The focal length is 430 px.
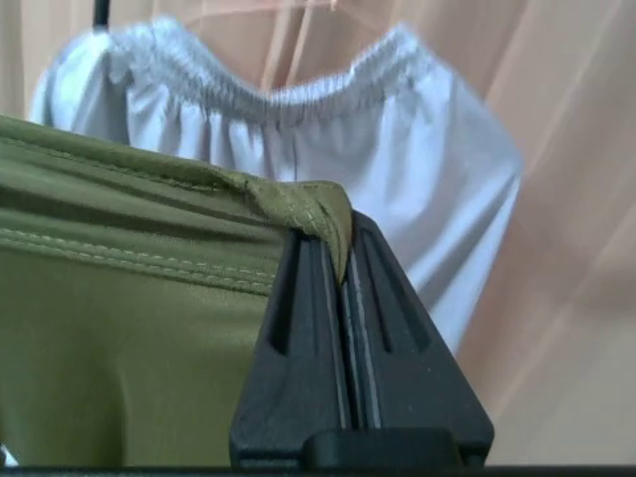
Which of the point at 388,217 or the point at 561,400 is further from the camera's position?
the point at 561,400

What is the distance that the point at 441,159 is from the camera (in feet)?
1.21

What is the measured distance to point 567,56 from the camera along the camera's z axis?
0.45 m

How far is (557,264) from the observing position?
502 mm

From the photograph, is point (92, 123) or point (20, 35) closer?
point (92, 123)

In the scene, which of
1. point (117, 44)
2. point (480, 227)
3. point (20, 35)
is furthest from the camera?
point (20, 35)

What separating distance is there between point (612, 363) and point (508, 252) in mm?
161

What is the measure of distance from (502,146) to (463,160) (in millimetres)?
45

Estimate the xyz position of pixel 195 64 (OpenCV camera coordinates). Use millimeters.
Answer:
(-89, -127, 312)

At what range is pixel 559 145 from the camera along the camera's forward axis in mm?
476

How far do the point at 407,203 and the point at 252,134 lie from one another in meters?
0.14

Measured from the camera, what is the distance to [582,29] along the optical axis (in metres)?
0.44

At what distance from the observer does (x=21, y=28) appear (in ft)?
3.32

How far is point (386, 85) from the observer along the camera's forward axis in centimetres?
34.6

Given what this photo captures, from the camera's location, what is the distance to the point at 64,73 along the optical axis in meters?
0.32

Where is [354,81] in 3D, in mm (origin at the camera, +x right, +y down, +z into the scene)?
(29, -122, 337)

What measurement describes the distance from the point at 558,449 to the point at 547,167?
1.131 ft

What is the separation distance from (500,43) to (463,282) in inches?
10.78

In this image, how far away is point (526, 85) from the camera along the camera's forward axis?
1.585 ft

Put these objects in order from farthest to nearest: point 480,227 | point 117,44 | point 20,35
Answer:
point 20,35, point 480,227, point 117,44

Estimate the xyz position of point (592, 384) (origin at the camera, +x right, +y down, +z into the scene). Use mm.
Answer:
(314, 167, 500)

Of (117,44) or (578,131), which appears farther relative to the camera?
(578,131)

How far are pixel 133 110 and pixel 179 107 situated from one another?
0.04 metres
